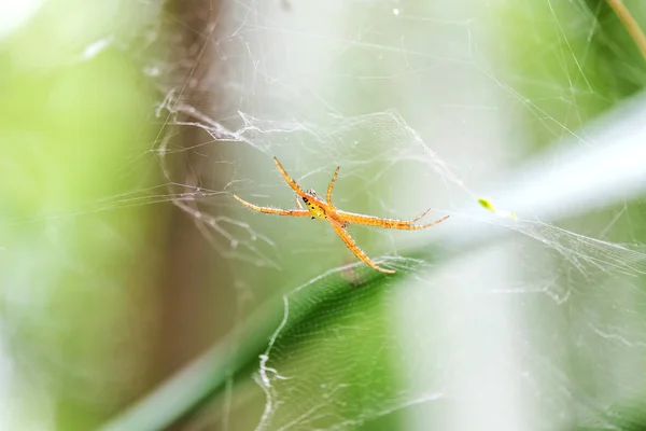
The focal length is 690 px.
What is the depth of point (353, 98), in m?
0.12
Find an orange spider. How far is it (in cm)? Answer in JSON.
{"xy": [337, 216], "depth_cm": 10.0}
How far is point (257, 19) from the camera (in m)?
0.12
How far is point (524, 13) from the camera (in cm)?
10.6
